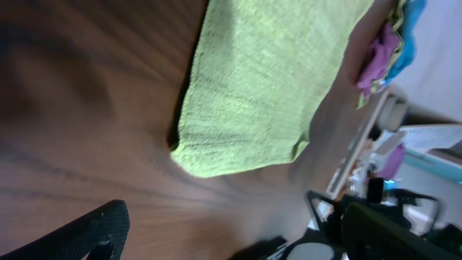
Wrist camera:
Give the fingertip-relative position of the cloth at [271, 46], gripper frame.
Right: 38 millimetres / up: 46 millimetres / forward: 166 millimetres.
